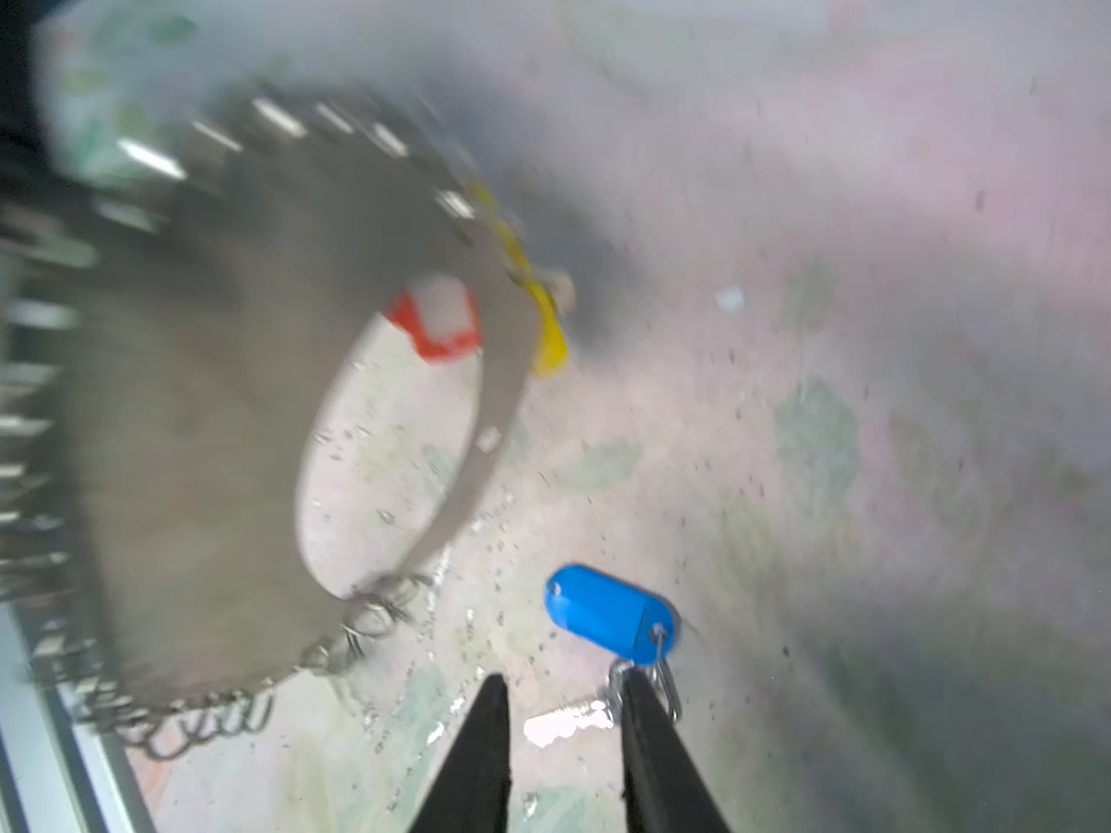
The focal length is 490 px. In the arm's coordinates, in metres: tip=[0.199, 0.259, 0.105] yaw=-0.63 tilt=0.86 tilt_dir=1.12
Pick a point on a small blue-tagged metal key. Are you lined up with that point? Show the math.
Small blue-tagged metal key: at (609, 615)
Spot straight below the gripper: (605, 662)
Gap right in the image ~ 0.002 m
Gap up in the image ~ 0.014 m
Image right, in the arm's axes = (cos(yaw), sin(yaw)) = (cos(-0.63), sin(-0.63)) = (0.808, -0.589)
Image up, in the arm's axes = (-sin(yaw), cos(yaw)) = (0.589, 0.808)
Move = gap right * image right + gap up * image up = 0.002 * (0.808, -0.589) + 0.014 * (0.589, 0.808) = (0.010, 0.010) m
Goal = tip + move = (0.199, 0.259) + (0.010, 0.010) = (0.209, 0.269) m
Length of the move = sqrt(0.010**2 + 0.010**2) = 0.014 m
Lined up (within 0.02 m)? 0.014 < 0.02, so yes
